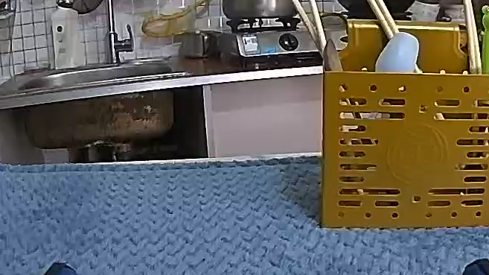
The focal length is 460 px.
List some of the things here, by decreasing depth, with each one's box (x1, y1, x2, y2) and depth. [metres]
metal sink: [15, 59, 187, 93], 1.283 m
gas stove: [219, 20, 322, 69], 1.249 m

